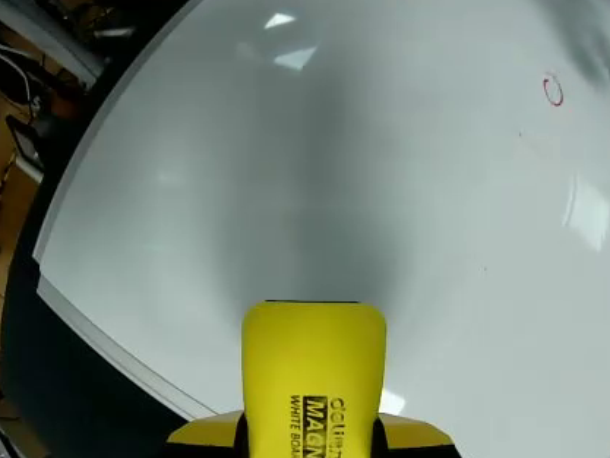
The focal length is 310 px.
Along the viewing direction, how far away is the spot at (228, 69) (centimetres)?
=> 19.9 centimetres.
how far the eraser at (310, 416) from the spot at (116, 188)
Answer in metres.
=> 0.198 metres.
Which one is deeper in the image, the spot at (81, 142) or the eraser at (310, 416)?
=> The spot at (81, 142).
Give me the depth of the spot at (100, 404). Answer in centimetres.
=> 16.8 centimetres.
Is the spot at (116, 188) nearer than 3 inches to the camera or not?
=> No.
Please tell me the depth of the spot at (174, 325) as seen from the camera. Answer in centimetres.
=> 17.3 centimetres.
